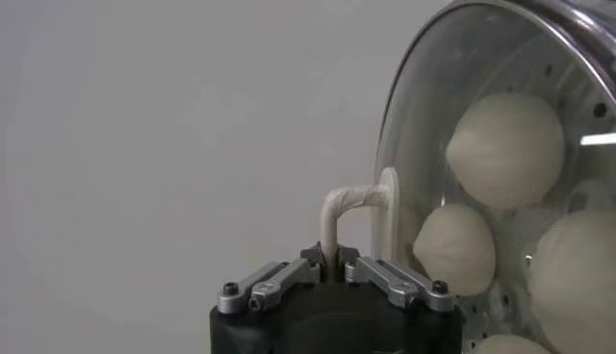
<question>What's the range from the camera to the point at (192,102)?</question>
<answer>46.3 cm</answer>
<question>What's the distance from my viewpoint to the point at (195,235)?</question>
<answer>47.5 cm</answer>
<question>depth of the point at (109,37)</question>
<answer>45.1 cm</answer>
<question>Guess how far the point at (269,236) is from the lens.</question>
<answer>48.3 cm</answer>
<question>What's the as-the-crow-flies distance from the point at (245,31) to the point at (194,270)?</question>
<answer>36.5 cm</answer>
